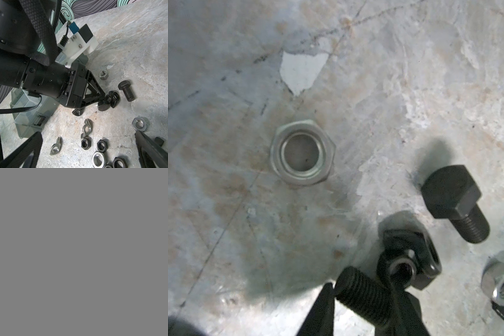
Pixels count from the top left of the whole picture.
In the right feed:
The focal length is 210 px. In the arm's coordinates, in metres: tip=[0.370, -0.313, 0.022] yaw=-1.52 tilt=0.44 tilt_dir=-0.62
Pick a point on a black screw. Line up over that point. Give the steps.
Black screw: pixel (364, 296)
Going straight down, the gripper lands at: (359, 293)
Offset right in the picture ≈ 0.002 m
Offset up in the picture ≈ 0.000 m
Picture right, in the arm's axes = (cos(yaw), sin(yaw)) = (cos(-1.52), sin(-1.52)) = (0.051, -0.999)
Picture up, in the arm's axes = (-sin(yaw), cos(yaw)) = (0.999, 0.051)
Move = offset right × picture right + offset up × picture up = 0.002 × (0.051, -0.999) + 0.000 × (0.999, 0.051) = (0.000, -0.002) m
Target = tip + move = (0.370, -0.313) + (0.000, -0.002) = (0.370, -0.315) m
Length of the move = √(0.000² + (-0.002)²) = 0.002 m
Lined up to begin with (within 0.02 m)? 0.002 < 0.02, so yes
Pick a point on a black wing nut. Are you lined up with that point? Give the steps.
Black wing nut: pixel (412, 258)
Going straight down, the gripper lands at: (359, 293)
Offset right in the picture ≈ 0.029 m
Offset up in the picture ≈ 0.008 m
Picture right, in the arm's axes = (cos(yaw), sin(yaw)) = (cos(-1.52), sin(-1.52)) = (0.051, -0.999)
Picture up, in the arm's axes = (-sin(yaw), cos(yaw)) = (0.999, 0.051)
Move = offset right × picture right + offset up × picture up = 0.029 × (0.051, -0.999) + 0.008 × (0.999, 0.051) = (0.009, -0.029) m
Target = tip + move = (0.370, -0.313) + (0.009, -0.029) = (0.379, -0.342) m
Length of the move = √(0.009² + (-0.029)²) = 0.030 m
Lined up (within 0.02 m)? 0.030 ≥ 0.02, so no
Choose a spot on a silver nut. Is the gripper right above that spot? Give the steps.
Silver nut: pixel (302, 155)
Going straight down, the gripper lands at: (359, 293)
Offset right in the picture ≈ -0.022 m
Offset up in the picture ≈ 0.057 m
Picture right, in the arm's axes = (cos(yaw), sin(yaw)) = (cos(-1.52), sin(-1.52)) = (0.051, -0.999)
Picture up, in the arm's axes = (-sin(yaw), cos(yaw)) = (0.999, 0.051)
Move = offset right × picture right + offset up × picture up = -0.022 × (0.051, -0.999) + 0.057 × (0.999, 0.051) = (0.056, 0.025) m
Target = tip + move = (0.370, -0.313) + (0.056, 0.025) = (0.426, -0.288) m
Length of the move = √(0.056² + 0.025²) = 0.061 m
Lined up (within 0.02 m)? 0.061 ≥ 0.02, so no
